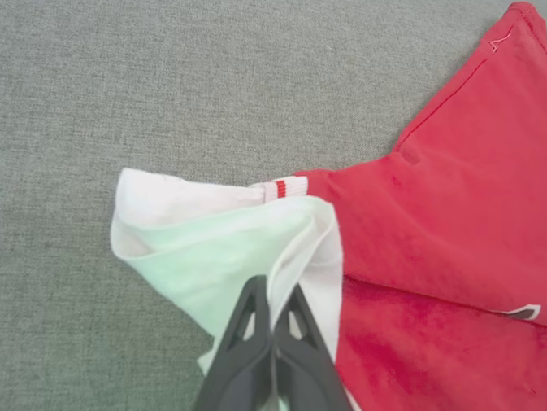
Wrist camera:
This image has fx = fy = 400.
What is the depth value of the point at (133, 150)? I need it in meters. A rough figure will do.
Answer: 0.17
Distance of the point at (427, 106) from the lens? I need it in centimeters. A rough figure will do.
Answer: 22
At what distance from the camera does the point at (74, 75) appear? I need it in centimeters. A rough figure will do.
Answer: 18
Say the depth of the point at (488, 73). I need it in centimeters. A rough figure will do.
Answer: 25
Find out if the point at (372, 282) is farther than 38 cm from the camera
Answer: no
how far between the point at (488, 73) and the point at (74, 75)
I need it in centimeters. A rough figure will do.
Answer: 23
